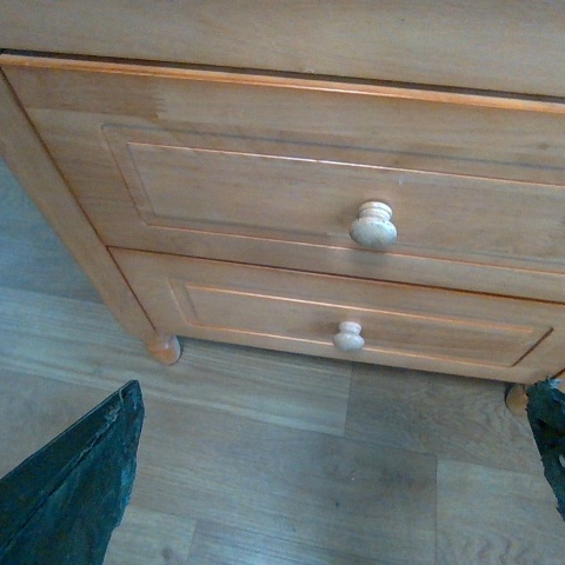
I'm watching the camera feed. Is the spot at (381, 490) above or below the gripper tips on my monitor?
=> below
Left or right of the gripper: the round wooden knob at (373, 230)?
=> right
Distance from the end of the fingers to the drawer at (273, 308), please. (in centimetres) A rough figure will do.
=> 29 cm
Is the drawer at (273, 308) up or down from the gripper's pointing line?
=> down
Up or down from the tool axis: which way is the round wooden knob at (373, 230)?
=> down
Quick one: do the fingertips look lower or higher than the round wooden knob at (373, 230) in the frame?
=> lower
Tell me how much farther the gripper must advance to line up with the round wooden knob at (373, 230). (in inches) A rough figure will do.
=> 6 in
